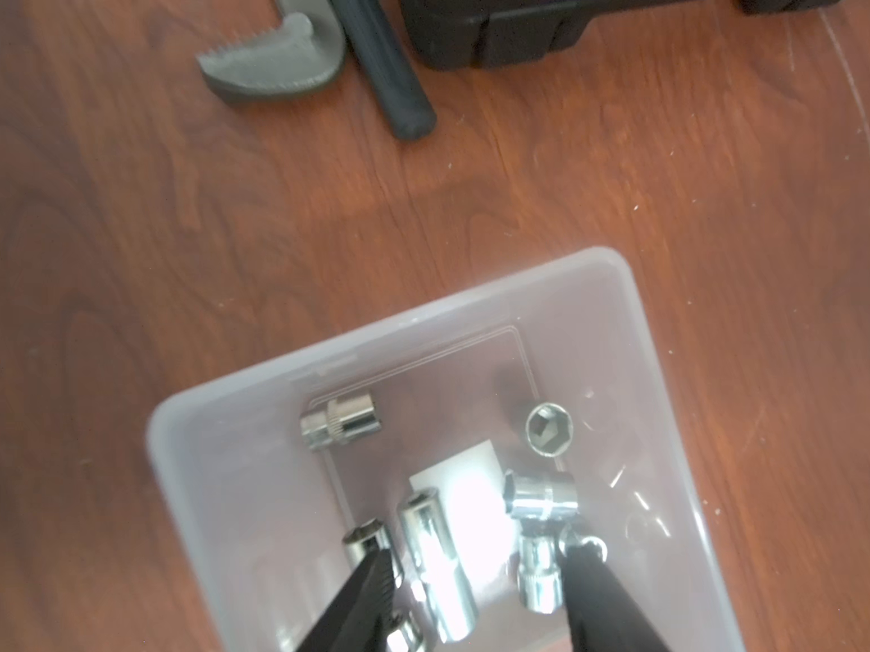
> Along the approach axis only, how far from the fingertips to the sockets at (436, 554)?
around 3.2 centimetres
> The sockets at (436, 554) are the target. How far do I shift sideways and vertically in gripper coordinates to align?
1.8 centimetres left, 4.4 centimetres down
